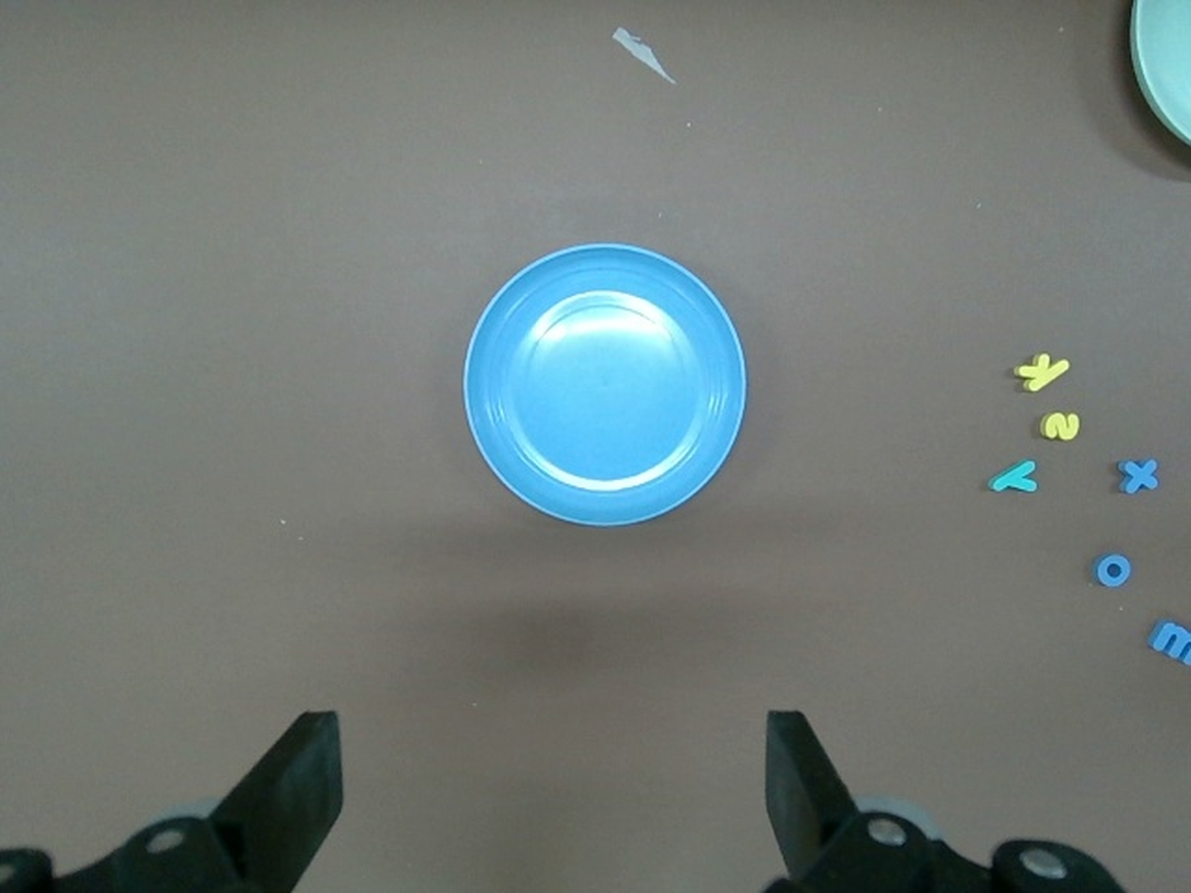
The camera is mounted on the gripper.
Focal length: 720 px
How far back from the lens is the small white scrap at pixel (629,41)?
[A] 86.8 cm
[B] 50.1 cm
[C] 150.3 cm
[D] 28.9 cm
[B]

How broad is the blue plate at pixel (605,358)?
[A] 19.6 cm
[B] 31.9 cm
[A]

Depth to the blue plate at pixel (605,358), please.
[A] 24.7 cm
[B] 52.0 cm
[B]

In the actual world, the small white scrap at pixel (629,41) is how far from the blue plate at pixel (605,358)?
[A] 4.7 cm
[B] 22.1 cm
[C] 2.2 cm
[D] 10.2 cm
[B]

